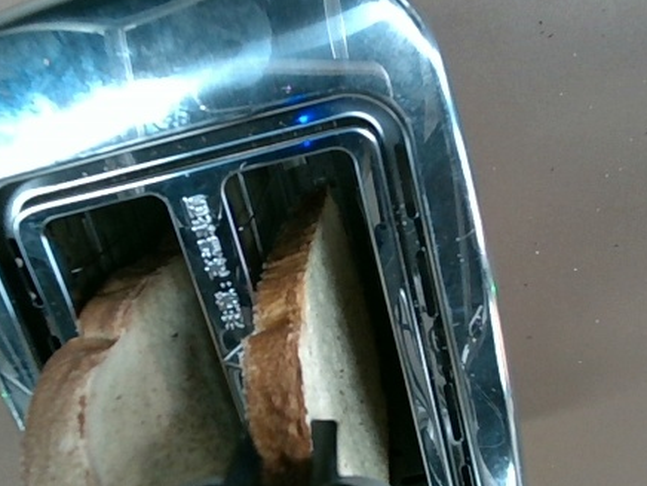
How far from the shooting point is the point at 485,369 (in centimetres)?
17.2

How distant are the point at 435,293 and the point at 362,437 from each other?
0.161ft

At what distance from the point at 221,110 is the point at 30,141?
4.9 centimetres

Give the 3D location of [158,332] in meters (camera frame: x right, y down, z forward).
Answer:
(-0.047, 0.025, 0.165)

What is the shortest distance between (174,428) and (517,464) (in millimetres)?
107

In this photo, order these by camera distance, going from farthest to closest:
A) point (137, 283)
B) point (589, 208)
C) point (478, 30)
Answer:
1. point (589, 208)
2. point (478, 30)
3. point (137, 283)

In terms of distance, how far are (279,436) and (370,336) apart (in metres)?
0.066

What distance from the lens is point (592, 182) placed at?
0.339 meters

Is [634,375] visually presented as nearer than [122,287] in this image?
No

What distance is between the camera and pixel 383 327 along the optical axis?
6.74 inches

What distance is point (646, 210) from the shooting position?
0.344 metres

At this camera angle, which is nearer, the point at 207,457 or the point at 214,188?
the point at 214,188

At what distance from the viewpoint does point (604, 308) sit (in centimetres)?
36.3

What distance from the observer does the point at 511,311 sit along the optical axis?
363mm

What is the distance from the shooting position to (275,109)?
14.3cm

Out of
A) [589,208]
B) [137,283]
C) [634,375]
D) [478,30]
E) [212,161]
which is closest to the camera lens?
[212,161]

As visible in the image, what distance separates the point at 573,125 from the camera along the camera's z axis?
32.9 cm

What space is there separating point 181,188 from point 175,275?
3.6 centimetres

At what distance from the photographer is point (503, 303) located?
1.185 ft

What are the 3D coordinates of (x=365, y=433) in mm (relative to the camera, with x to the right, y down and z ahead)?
(13, 58, 175)

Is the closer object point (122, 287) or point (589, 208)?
point (122, 287)

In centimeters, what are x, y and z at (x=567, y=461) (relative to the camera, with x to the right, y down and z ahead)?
(17.0, 15.2, 39.8)

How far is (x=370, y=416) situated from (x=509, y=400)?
44mm
